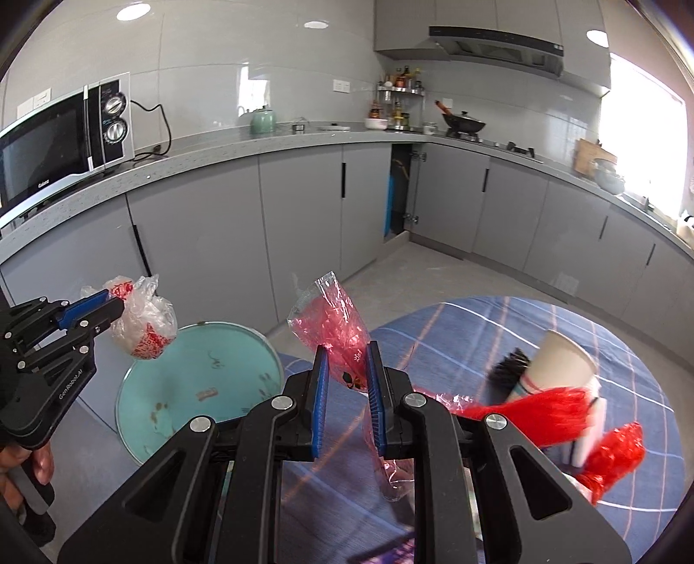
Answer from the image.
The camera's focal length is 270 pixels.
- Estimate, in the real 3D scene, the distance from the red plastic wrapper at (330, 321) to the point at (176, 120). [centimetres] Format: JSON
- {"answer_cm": 124.4}
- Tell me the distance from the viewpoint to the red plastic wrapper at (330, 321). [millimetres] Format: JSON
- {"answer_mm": 130}
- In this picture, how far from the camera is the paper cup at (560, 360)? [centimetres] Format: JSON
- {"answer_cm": 16.8}
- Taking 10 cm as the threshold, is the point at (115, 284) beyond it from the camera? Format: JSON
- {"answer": true}
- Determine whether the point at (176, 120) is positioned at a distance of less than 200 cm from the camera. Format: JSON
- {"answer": true}
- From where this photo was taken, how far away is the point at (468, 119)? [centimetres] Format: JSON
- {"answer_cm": 136.7}
